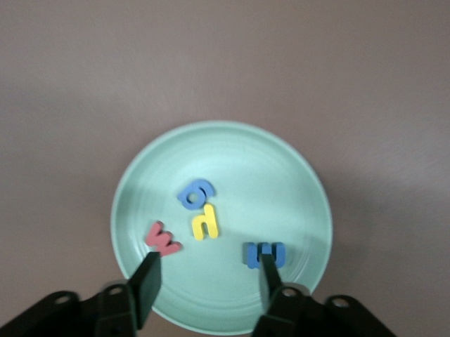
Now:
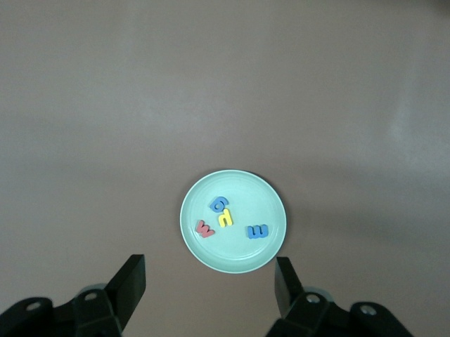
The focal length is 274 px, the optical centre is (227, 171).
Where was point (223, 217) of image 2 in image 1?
[203, 220]
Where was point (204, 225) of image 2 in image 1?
[163, 231]
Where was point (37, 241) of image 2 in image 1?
out of view
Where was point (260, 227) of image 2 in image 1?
[273, 246]
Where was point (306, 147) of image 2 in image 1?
[384, 96]
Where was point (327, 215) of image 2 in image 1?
[405, 234]
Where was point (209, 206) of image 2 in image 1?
[177, 195]
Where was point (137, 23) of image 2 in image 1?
out of view
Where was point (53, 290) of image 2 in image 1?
out of view
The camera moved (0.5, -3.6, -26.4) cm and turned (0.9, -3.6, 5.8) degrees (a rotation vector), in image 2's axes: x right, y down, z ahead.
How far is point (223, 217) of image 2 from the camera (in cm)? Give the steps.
In image 1: (203, 220)
Lens distortion: small
With the camera's turn undone = (203, 220) rotated by (-0.9, 3.6, -5.8) degrees = (225, 226)
Disparity in y = 226 - 217 = 9 px, too small to triangulate
Depth by eye ≈ 52.4 cm
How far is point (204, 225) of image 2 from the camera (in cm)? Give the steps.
In image 1: (163, 231)
Lens distortion: small
With the camera's turn undone = (163, 231) rotated by (-0.9, 3.6, -5.8) degrees = (187, 240)
Disparity in x = 187 - 204 = -17 px
Pixels from centre = 187 - 227 = -40 px
Depth = (focal length × move right - pixels from centre × move ahead) / disparity = (274 × 0.5 - (-40) × (-26.4)) / (-17) = (137 - 1056) / (-17) = -919 / (-17) = 54.1 cm
